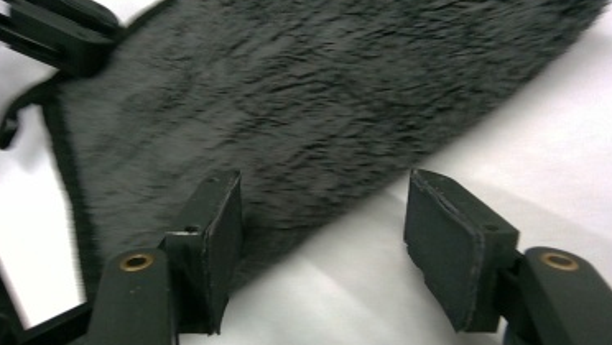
As for point (315, 308) and point (533, 329), the farther away is point (315, 308).
Between point (160, 258) and point (74, 117), the distance is 151 mm.
From the lens, point (74, 117) is about 179 mm away.
For point (456, 28) versus point (438, 184), the deeper object is point (456, 28).
